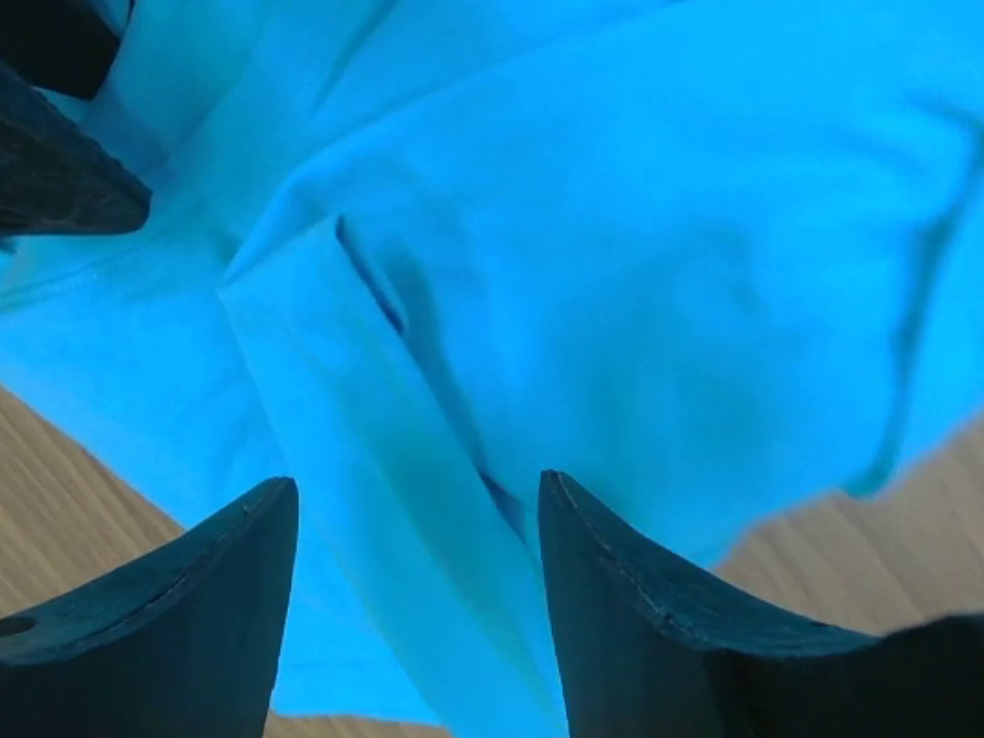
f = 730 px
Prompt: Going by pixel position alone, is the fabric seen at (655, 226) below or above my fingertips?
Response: Above.

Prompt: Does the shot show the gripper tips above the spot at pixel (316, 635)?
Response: Yes.

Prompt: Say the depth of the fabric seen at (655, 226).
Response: Approx. 18.2 cm.

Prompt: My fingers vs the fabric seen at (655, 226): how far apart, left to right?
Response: Right by 5.9 cm.

